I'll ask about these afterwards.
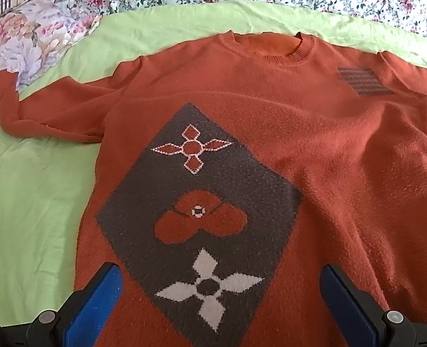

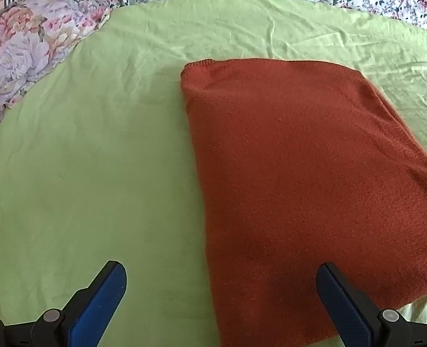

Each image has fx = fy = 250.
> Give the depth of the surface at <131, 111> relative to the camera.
roughly 29.2cm
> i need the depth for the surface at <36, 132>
roughly 29.1cm
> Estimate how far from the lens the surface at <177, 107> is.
roughly 28.7cm
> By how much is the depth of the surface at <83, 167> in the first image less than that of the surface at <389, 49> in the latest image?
12.6cm
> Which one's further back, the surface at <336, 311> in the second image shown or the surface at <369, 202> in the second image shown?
the surface at <369, 202> in the second image shown
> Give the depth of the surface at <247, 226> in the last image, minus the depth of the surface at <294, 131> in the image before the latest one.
-10.1cm
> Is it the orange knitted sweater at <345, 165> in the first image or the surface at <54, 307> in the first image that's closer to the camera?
the surface at <54, 307> in the first image
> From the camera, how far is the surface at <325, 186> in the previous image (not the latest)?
roughly 20.8cm
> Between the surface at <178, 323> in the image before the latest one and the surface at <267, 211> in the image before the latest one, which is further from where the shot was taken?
the surface at <267, 211> in the image before the latest one
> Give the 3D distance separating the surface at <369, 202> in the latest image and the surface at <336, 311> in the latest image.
roughly 9.9cm
